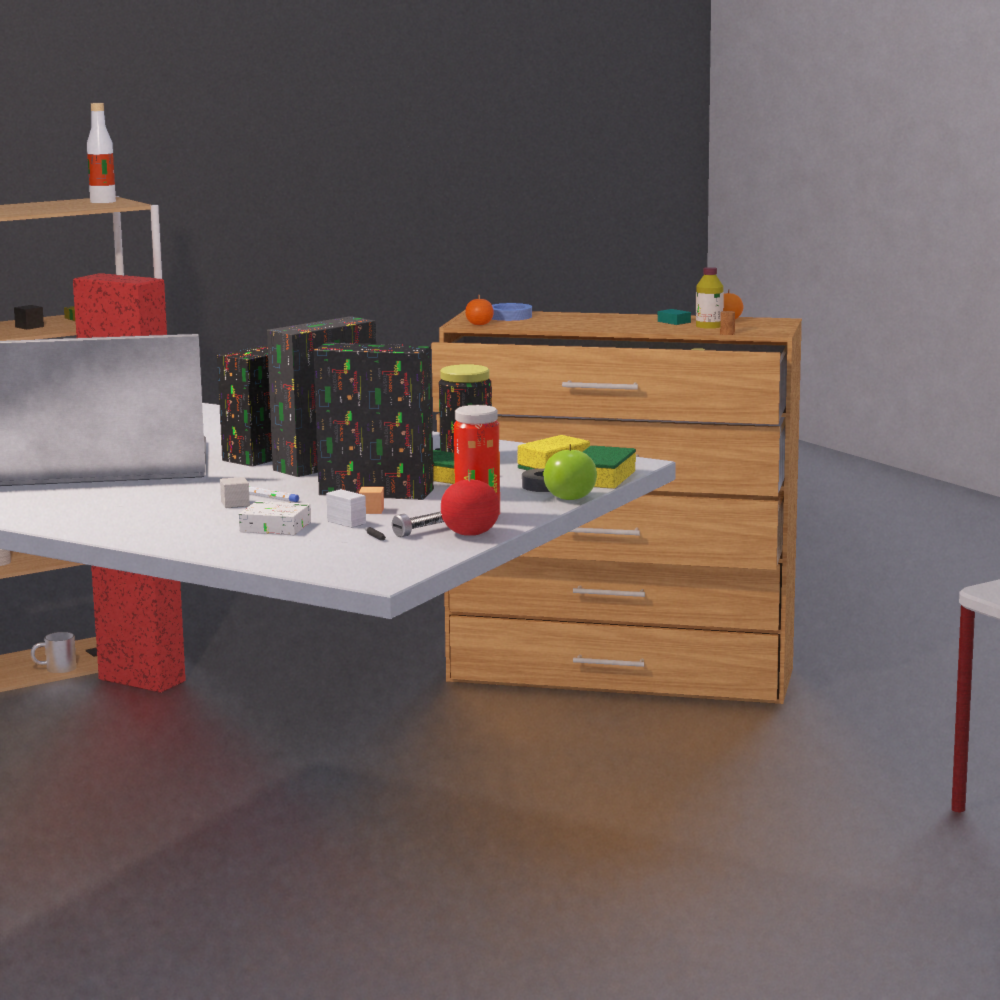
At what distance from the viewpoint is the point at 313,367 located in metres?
3.09

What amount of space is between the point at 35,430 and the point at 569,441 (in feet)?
2.61

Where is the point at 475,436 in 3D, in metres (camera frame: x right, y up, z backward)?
(-0.033, 0.086, -2.816)

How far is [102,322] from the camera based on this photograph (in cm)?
473.1

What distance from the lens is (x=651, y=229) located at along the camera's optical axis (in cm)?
748.3

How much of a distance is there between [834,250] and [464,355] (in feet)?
9.09

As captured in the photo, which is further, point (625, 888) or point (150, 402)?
point (625, 888)

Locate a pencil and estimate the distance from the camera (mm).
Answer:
(274, 494), 2985 mm

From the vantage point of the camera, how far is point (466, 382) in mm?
3137

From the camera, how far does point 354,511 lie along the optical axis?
111.43 inches

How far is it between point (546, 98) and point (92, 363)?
4337 millimetres

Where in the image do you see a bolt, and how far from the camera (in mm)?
[408,524], 2773 mm

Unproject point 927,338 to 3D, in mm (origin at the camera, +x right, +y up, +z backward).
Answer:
(1385, 523, -6726)

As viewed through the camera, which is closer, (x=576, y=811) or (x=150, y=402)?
(x=150, y=402)

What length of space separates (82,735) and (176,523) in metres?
1.91

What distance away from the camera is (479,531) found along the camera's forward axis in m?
2.77

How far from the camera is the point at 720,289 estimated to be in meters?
4.68

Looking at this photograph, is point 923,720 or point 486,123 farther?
point 486,123

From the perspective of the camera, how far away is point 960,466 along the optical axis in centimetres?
668.3
